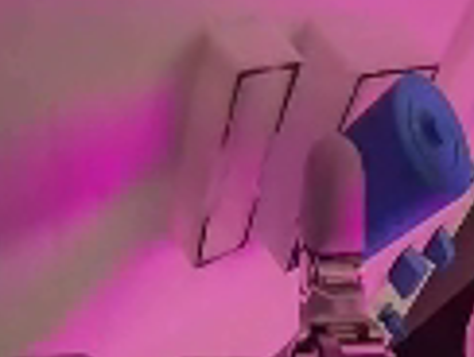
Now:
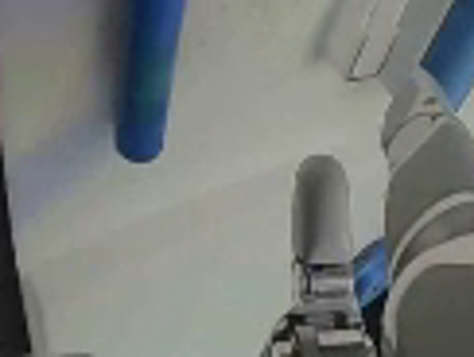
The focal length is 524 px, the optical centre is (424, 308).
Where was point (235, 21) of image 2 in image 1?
[15, 252]
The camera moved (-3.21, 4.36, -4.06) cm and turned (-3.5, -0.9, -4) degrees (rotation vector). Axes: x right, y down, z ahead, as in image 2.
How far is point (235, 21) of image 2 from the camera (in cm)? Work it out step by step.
Same point in image 1: (15, 252)
Lens distortion: too large to triangulate
Depth by eye: about 13.4 cm
